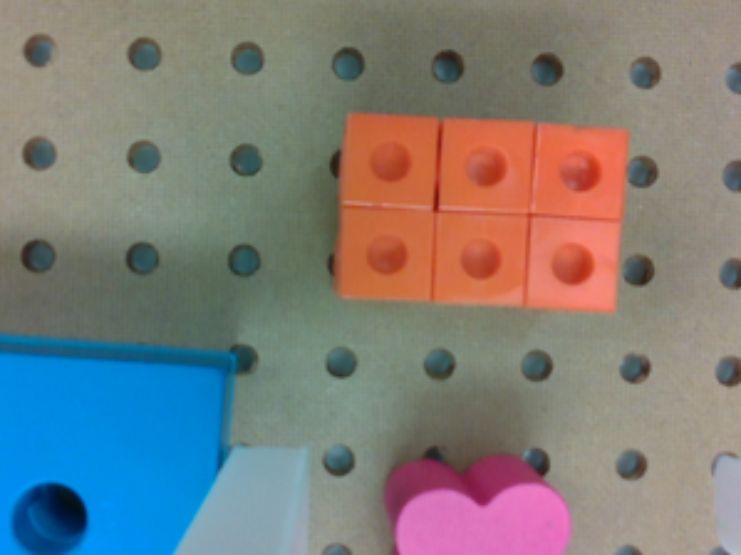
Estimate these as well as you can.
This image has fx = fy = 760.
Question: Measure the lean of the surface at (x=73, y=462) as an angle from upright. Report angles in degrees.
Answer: 89 deg

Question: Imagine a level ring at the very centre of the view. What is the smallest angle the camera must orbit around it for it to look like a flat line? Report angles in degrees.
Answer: 85 deg

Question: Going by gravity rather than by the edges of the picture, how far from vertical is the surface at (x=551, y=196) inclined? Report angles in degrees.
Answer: 89 deg

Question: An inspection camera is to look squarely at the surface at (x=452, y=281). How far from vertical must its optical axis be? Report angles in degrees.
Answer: 2 deg

